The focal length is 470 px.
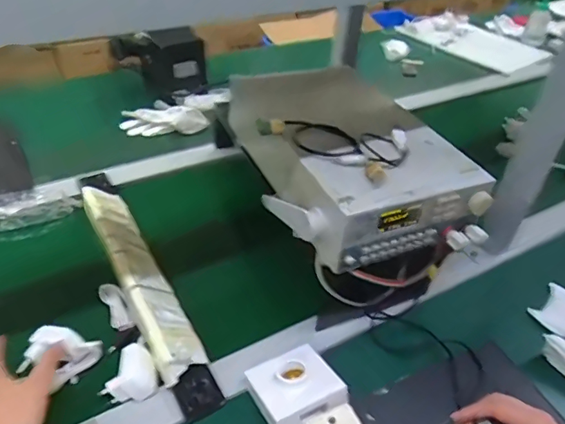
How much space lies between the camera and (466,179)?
0.569m

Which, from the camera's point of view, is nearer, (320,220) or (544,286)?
(320,220)

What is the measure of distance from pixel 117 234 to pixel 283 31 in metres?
1.358

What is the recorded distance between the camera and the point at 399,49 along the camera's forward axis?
1365mm

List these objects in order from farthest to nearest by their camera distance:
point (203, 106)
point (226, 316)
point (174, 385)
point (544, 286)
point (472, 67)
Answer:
point (472, 67)
point (203, 106)
point (226, 316)
point (544, 286)
point (174, 385)

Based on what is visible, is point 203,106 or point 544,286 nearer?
point 544,286

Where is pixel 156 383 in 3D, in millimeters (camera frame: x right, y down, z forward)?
(-146, 200, 555)

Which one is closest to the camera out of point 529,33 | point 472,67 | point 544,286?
point 544,286

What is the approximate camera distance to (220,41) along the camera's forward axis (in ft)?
8.181

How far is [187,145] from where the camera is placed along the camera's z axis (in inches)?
36.81

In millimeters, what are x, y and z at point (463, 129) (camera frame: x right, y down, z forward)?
(459, -208, 1186)

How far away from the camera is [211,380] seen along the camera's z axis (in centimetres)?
56.5

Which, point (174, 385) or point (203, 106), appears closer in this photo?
point (174, 385)

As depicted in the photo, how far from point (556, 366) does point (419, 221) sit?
0.867 ft

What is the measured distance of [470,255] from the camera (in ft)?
2.407

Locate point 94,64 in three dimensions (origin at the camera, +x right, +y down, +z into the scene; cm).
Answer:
(-91.0, -71.3, 231.6)

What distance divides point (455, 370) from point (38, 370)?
1.558 feet

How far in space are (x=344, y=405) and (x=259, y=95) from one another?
0.437 meters

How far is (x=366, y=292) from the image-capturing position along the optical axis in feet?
1.817

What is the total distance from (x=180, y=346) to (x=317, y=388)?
17.4 cm

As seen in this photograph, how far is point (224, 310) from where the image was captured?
2.608ft

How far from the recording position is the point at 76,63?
2345mm

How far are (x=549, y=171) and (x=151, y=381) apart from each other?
868 mm
